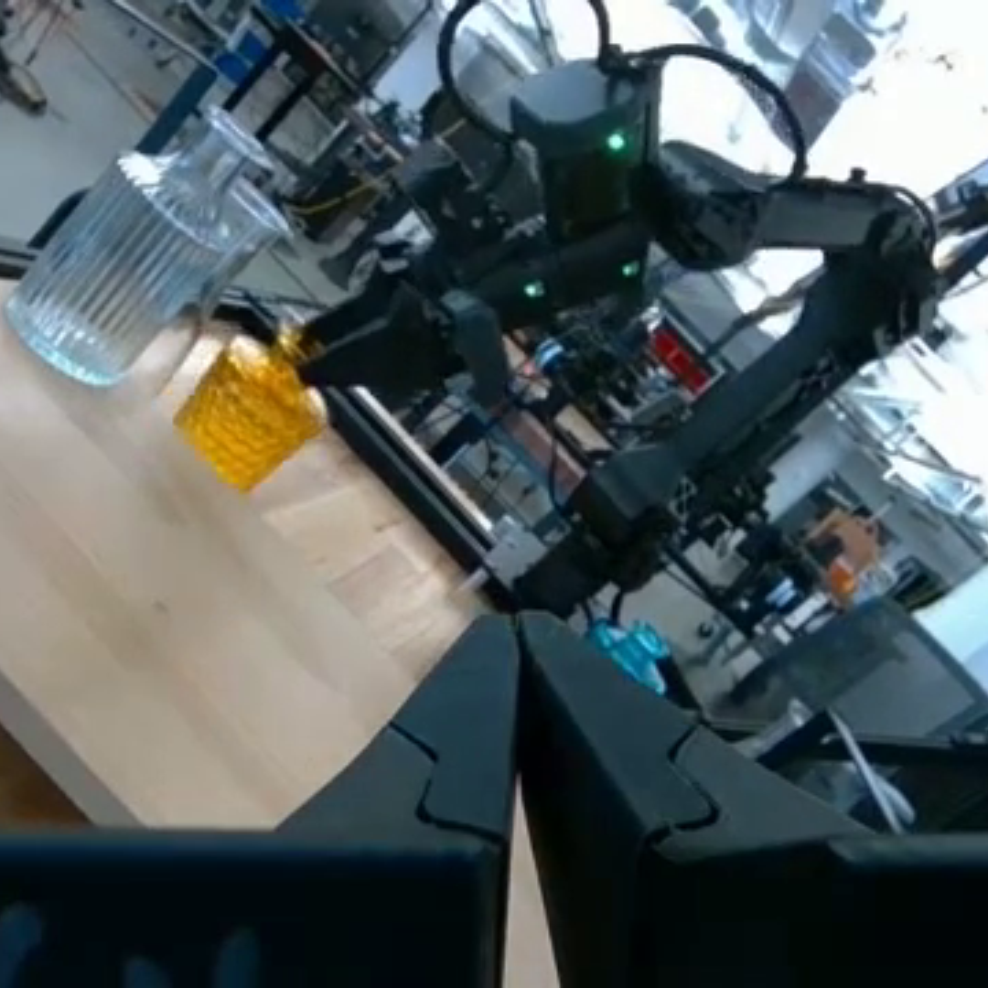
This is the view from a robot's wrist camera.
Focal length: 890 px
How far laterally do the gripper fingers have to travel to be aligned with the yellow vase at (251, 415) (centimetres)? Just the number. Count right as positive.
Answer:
-12.1
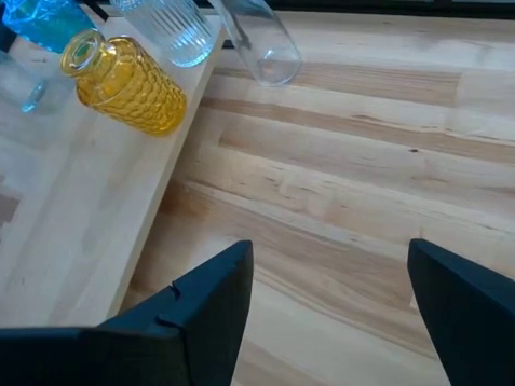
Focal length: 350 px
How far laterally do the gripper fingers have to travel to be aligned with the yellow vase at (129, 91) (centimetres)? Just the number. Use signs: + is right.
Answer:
-16.2
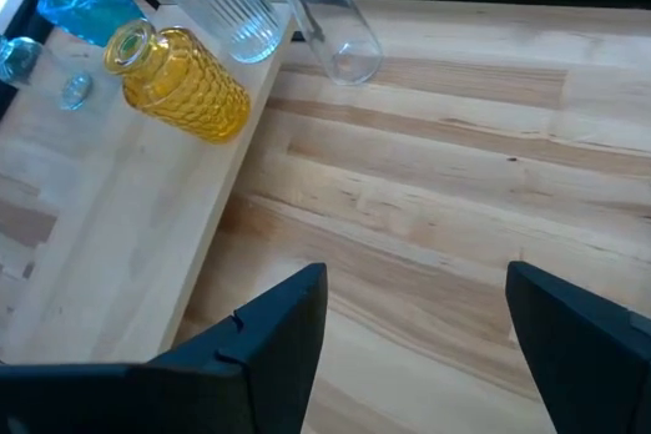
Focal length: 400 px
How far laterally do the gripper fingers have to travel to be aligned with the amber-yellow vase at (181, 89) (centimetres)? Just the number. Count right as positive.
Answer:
-16.2
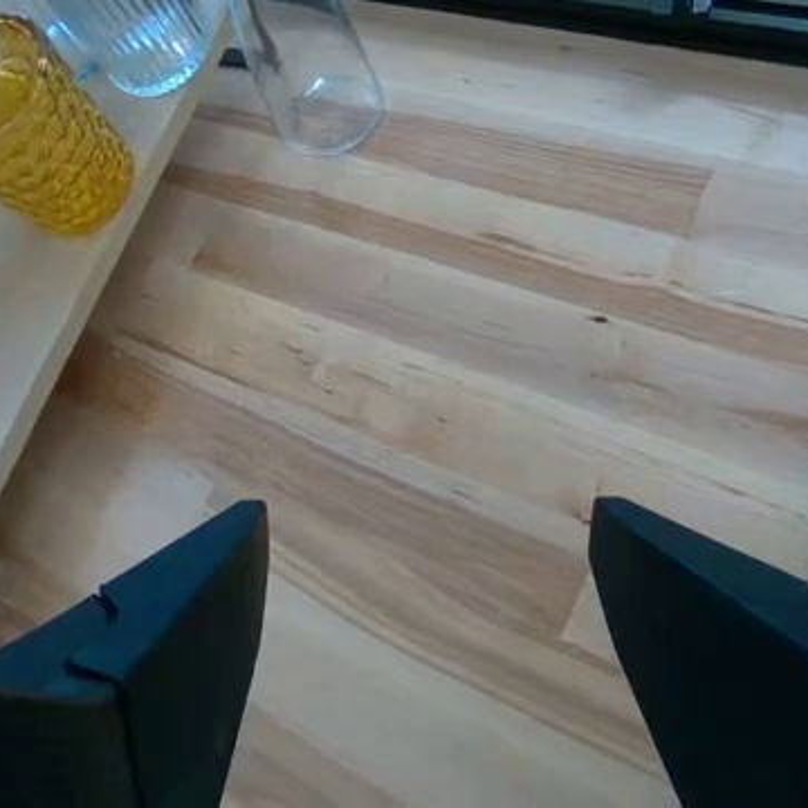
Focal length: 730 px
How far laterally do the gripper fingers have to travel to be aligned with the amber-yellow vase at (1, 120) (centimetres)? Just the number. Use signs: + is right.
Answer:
-15.9
